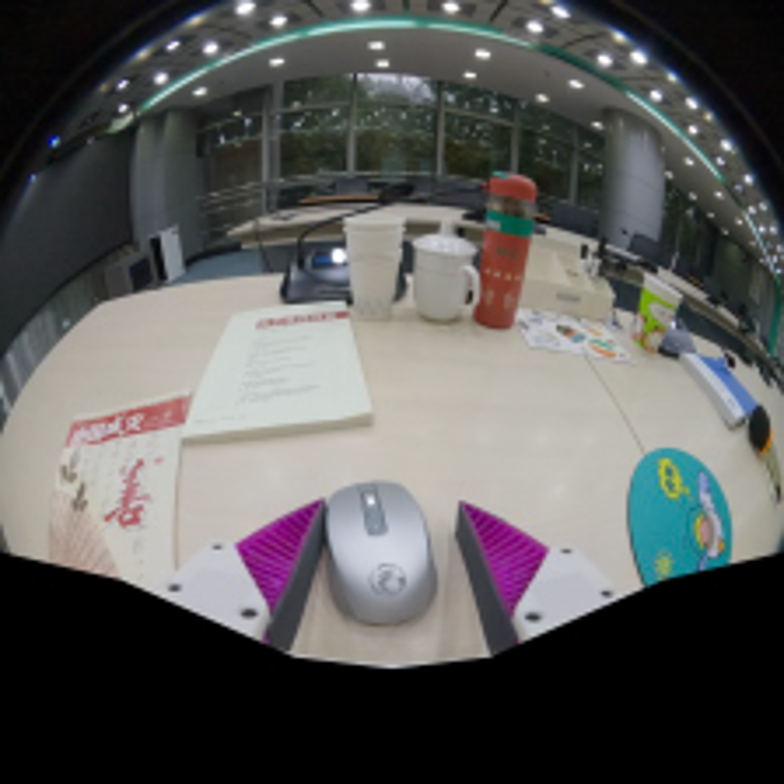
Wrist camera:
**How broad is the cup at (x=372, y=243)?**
The cup at (x=372, y=243): about 5.9 cm.

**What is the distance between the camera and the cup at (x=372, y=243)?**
About 34.5 cm from the camera.

